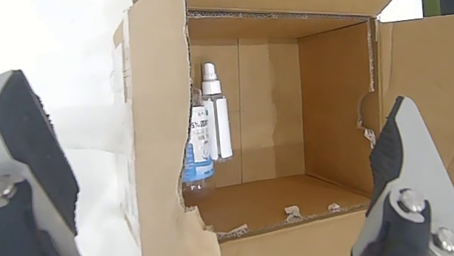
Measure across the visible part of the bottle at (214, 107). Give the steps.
Actual span ≈ 13.8 cm
Edges: (207, 62), (224, 160)
Span in the image = √((224 − 207)² + (160 − 62)²) = 99 px
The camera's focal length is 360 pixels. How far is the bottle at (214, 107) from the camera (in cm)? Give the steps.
Depth = focal length × actual span / span in the image = 360 × 13.8 / 99 = 50.2 cm
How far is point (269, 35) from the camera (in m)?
0.52
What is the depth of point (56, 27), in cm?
45.1
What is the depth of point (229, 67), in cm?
53.6
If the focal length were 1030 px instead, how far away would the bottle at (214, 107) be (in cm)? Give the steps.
Depth = focal length × actual span / span in the image = 1030 × 13.8 / 99 = 143.6 cm
